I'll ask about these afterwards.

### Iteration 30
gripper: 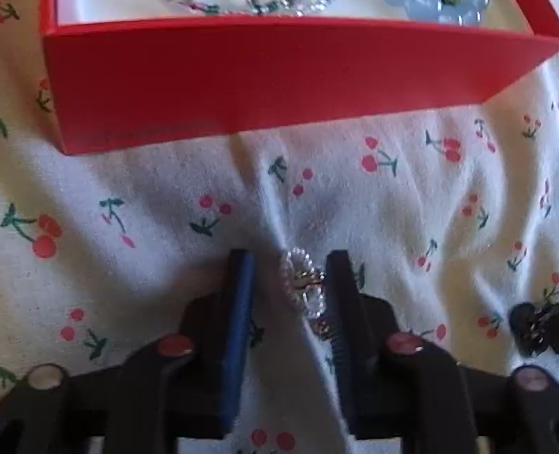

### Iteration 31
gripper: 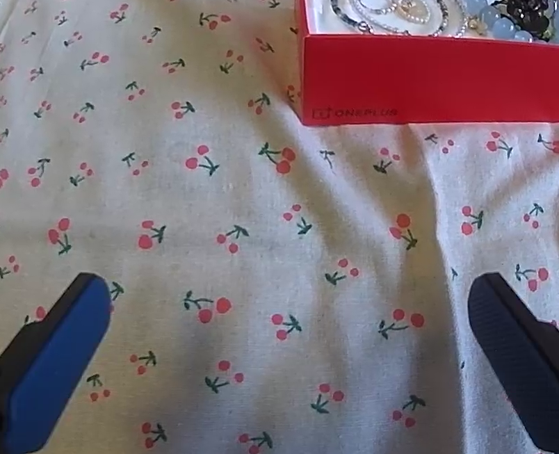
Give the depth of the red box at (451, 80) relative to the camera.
about 172 mm
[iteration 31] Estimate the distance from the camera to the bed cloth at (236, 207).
about 184 mm
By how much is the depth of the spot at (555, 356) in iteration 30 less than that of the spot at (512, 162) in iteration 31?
31 mm
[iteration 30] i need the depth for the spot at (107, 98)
about 86 mm
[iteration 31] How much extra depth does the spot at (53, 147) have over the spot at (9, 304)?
about 32 mm
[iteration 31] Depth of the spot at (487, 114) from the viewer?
about 192 mm
